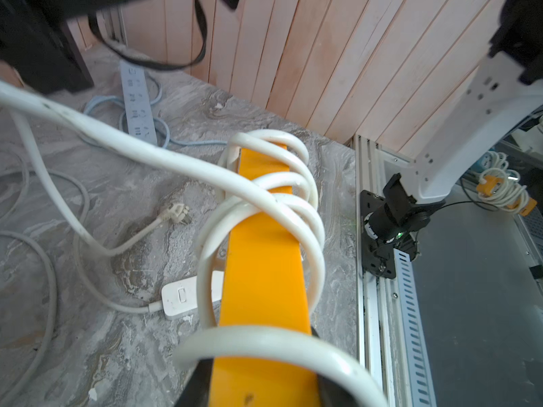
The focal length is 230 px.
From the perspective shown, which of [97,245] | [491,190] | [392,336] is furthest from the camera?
[491,190]

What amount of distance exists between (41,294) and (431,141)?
0.55m

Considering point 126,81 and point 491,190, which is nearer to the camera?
point 126,81

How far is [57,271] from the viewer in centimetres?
28.8

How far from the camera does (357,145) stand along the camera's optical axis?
0.66m

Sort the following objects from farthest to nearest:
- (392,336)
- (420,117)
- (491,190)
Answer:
(491,190) → (420,117) → (392,336)

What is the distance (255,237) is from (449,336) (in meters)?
0.51

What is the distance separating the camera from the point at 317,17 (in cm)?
51.9

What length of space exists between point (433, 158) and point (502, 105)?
91 mm

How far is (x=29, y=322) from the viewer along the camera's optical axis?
253 millimetres

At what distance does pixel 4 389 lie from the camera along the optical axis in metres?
0.22

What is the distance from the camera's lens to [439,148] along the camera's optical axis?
0.32 meters

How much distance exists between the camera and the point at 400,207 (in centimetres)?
39.6

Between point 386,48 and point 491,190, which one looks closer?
point 386,48

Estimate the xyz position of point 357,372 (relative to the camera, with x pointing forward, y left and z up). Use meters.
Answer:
(0.062, -0.024, -0.043)

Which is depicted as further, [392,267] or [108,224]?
[392,267]

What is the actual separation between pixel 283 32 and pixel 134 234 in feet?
1.73

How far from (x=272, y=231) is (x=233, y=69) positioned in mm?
647

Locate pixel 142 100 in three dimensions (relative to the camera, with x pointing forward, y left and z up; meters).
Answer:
(0.435, 0.249, 0.184)

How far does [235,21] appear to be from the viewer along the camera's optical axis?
55.1 centimetres

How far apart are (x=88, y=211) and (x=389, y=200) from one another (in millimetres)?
500

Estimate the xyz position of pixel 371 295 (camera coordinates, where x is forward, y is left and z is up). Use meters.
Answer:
(0.418, -0.180, -0.158)

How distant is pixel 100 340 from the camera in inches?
10.46
